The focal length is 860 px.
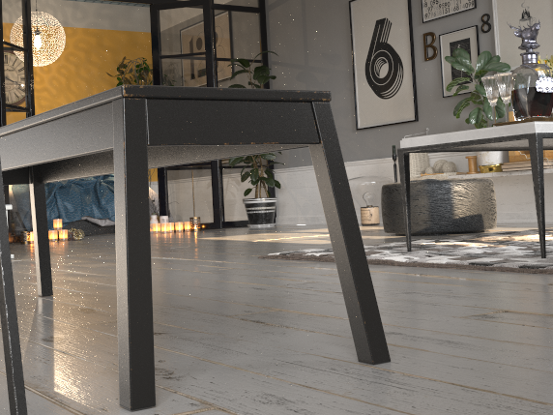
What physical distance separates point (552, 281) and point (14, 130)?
63.0 inches

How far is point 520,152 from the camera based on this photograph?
6.32m

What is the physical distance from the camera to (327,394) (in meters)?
1.22

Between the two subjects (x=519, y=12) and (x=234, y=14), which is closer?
(x=519, y=12)

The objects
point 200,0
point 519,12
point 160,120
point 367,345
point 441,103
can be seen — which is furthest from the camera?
point 200,0

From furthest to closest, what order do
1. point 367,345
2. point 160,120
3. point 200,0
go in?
point 200,0 → point 367,345 → point 160,120

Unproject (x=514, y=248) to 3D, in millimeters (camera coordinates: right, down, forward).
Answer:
(1001, 168, 3667)

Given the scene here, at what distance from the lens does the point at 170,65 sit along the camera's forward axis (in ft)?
28.0

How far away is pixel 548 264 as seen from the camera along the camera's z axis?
2.85 meters

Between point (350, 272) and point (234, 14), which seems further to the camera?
point (234, 14)

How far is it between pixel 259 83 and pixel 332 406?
8.28 metres

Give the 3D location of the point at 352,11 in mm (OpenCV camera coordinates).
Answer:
(721, -1864, 8068)

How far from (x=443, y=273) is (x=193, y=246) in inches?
112

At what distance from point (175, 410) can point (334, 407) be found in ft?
0.70

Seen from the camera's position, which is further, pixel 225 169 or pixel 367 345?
pixel 225 169

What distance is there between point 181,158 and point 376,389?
83cm

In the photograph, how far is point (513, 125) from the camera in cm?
320

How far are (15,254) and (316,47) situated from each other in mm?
4181

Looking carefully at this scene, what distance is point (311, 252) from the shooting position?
3871 mm

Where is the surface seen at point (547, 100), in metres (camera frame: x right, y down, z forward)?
(1.02, -0.41, 3.26)

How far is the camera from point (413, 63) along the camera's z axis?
24.4 feet

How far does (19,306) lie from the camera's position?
2530 millimetres

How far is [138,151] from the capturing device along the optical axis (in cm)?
124
